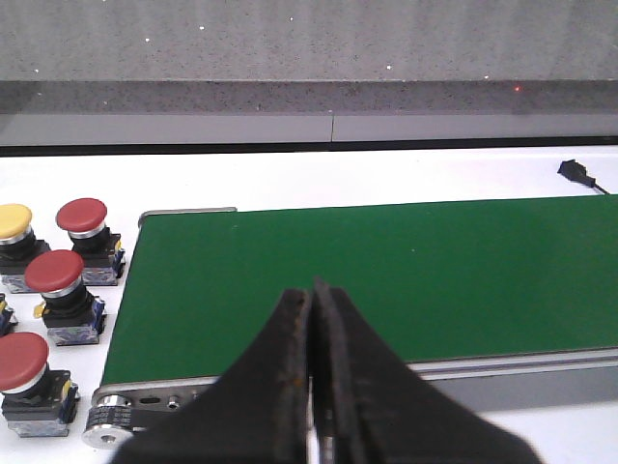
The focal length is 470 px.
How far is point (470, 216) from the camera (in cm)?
39.5
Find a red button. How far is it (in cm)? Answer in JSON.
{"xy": [82, 215], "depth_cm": 37.7}
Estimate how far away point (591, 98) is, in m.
0.565
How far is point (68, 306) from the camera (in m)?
0.349
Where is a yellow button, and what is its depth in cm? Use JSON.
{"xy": [15, 217], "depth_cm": 37.5}
